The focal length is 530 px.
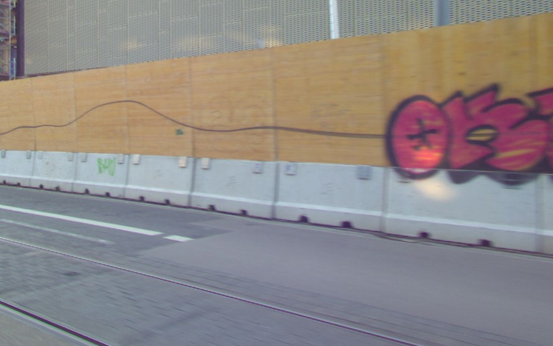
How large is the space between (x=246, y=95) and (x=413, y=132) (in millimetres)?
3096

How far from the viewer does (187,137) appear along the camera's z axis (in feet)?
35.4

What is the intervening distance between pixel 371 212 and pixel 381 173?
602 mm

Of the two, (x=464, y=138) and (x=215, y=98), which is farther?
(x=215, y=98)

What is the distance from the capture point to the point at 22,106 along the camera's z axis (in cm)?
1416

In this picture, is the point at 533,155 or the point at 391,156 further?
the point at 391,156

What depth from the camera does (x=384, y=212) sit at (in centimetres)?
858

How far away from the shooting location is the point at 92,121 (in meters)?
12.5

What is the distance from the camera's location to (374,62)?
8.45m

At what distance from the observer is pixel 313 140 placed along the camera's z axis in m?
9.24

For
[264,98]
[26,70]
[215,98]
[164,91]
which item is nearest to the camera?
[264,98]

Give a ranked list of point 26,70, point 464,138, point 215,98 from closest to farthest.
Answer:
1. point 464,138
2. point 215,98
3. point 26,70

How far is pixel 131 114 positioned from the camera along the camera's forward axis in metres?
11.6

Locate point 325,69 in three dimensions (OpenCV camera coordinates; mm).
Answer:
(785, -1659, 8916)

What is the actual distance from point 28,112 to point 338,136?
9.48m

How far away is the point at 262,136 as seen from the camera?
385 inches

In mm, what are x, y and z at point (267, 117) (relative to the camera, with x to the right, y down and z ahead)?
(-168, -977, 9675)

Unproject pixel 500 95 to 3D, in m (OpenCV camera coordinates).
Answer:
(2.93, -1.02, 7.58)

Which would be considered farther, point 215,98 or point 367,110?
point 215,98

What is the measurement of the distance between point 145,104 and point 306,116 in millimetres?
4035

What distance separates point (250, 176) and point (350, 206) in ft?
6.67

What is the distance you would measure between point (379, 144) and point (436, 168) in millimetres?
909

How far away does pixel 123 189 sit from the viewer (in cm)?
1178
